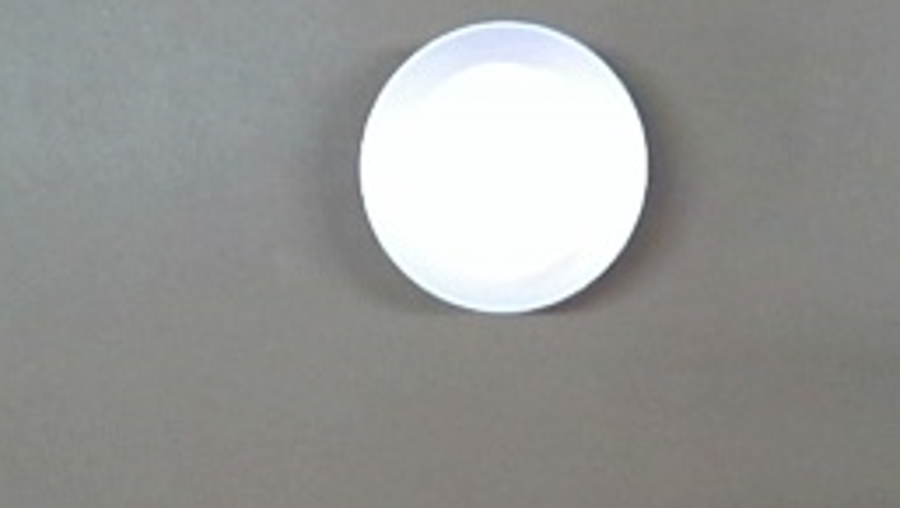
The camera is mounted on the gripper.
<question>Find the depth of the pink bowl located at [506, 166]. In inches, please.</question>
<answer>23.5 inches.</answer>
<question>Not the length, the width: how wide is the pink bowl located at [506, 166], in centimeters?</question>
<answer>12.4 centimeters.</answer>
